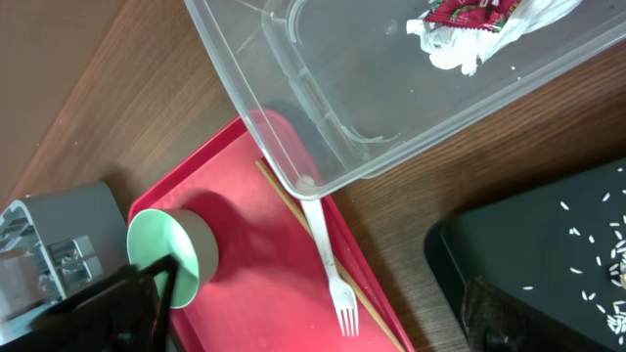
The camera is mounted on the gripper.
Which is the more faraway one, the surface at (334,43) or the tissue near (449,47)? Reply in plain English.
Depth comparison of the surface at (334,43) and the tissue near (449,47): the farther is the surface at (334,43).

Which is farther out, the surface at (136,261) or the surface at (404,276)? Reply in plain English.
For the surface at (136,261) versus the surface at (404,276), the deeper object is the surface at (136,261).

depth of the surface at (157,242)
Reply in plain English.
The surface at (157,242) appears at a camera distance of 0.393 meters.

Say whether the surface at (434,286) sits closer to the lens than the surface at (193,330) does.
yep

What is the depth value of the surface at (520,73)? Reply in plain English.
The camera sees the surface at (520,73) at a depth of 0.223 meters.

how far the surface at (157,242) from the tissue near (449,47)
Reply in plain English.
The segment joining the surface at (157,242) and the tissue near (449,47) has a length of 0.377 meters.

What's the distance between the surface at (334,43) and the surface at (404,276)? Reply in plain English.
The real-world distance between the surface at (334,43) and the surface at (404,276) is approximately 0.218 meters.

